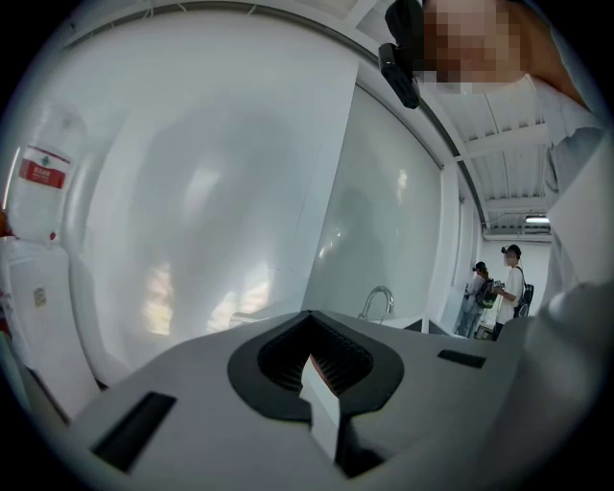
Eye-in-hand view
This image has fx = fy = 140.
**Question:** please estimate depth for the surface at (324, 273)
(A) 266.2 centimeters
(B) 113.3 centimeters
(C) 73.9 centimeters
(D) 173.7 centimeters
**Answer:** (C)

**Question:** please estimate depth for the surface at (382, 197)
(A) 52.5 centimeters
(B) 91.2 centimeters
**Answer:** (B)

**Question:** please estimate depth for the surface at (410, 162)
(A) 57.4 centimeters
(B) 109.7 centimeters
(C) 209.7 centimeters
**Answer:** (B)

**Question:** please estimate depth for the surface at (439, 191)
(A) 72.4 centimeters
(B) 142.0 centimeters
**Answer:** (B)

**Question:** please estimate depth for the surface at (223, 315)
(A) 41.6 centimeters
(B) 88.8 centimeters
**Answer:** (A)

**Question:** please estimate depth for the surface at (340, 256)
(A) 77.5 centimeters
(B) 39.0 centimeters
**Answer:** (A)

